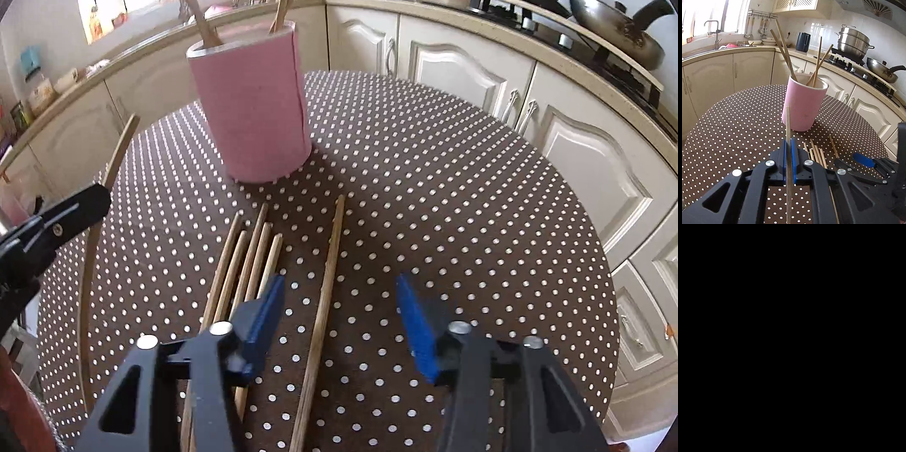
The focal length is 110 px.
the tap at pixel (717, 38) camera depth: 0.704 meters.
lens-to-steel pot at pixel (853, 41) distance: 0.601 meters.
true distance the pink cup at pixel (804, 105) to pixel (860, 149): 0.199 meters.
